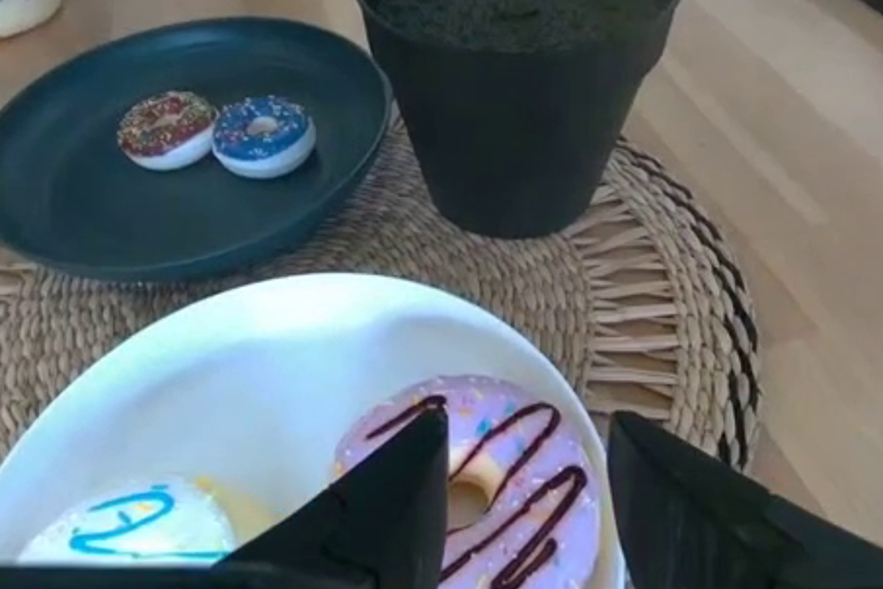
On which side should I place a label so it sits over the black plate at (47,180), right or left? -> left
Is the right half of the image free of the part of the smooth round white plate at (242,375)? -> yes
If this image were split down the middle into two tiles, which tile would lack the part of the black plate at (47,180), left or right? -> right
